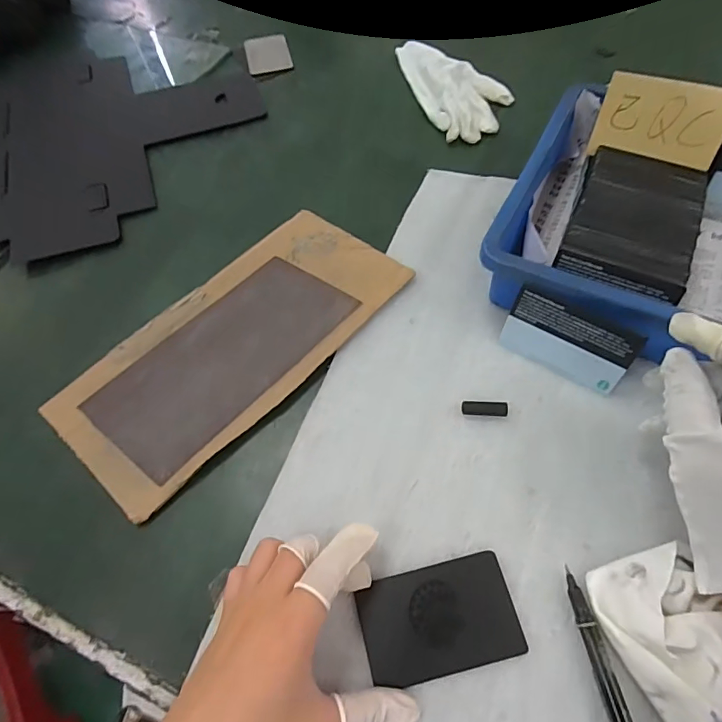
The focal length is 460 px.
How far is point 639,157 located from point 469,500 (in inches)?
12.49

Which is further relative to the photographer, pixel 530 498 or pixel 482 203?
pixel 482 203

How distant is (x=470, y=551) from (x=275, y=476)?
134mm

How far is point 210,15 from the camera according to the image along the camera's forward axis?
66.8 cm

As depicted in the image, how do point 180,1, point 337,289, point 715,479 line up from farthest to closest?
point 180,1 > point 337,289 > point 715,479

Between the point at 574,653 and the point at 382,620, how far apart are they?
106mm

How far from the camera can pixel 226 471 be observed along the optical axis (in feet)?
1.033

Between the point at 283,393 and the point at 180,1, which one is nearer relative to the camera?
the point at 283,393

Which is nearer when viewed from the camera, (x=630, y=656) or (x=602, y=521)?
(x=630, y=656)

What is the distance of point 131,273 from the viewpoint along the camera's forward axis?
1.387ft

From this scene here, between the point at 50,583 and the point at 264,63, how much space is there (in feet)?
1.978

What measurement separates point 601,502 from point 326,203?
0.350 m

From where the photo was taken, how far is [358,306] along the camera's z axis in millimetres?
379

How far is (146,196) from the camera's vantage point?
0.470 meters

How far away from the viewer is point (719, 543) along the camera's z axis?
0.741 feet

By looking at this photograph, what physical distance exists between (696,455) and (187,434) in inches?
11.95

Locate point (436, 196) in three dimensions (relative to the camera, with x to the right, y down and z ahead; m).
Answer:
(0.073, -0.158, 0.445)

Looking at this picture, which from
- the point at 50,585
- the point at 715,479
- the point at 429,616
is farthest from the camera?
the point at 50,585

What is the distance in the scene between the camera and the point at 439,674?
0.249 metres

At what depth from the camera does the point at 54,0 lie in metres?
0.671

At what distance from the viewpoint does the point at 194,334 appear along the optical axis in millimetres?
371

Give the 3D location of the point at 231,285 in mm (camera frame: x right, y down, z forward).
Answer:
(-112, -65, 400)

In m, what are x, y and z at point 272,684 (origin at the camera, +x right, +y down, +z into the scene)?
(-0.039, 0.142, 0.202)
